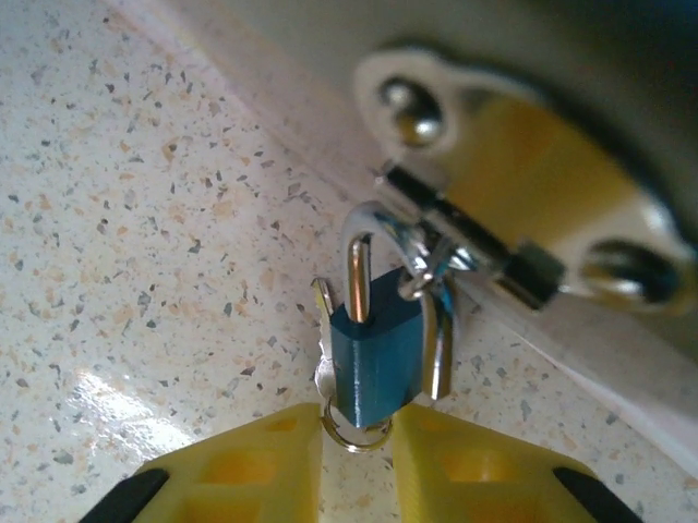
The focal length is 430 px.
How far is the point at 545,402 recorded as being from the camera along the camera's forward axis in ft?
0.318

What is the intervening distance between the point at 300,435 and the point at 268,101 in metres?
0.078

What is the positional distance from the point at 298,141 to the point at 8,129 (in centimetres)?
7.5

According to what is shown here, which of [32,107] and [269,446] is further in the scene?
[32,107]

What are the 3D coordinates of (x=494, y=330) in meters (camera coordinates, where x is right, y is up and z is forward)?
(0.033, -0.015, 0.099)

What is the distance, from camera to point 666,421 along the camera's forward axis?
9.4cm

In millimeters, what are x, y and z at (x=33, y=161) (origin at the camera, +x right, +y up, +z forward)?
(-80, 26, 107)

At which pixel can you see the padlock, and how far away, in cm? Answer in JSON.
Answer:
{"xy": [382, 348], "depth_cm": 7.7}

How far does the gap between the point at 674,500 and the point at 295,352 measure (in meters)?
0.091

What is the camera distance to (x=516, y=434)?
0.317ft

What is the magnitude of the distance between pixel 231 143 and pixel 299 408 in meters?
0.065

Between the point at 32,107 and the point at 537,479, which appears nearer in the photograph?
the point at 537,479

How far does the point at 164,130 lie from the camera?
0.106m

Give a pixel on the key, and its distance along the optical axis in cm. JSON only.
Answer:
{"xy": [324, 304], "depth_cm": 10.1}

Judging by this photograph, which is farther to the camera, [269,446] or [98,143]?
[98,143]

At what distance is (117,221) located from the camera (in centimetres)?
10.5

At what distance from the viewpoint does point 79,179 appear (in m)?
0.106

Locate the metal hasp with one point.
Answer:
[524, 207]

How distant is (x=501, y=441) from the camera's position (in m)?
0.072

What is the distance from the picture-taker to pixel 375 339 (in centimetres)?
7.6
